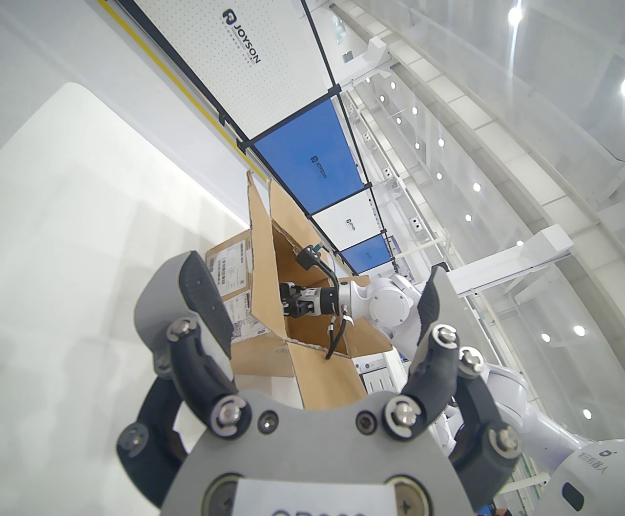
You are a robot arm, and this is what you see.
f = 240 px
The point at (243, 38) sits 1.74 m from the camera.
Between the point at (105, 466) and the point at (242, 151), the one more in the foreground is the point at (105, 466).
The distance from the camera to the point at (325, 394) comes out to 0.34 m.
